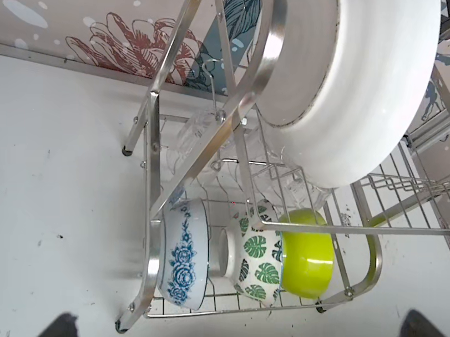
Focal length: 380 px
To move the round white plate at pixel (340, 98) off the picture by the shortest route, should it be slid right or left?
right
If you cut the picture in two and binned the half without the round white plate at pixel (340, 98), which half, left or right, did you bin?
left
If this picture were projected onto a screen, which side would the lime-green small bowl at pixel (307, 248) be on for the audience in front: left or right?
right
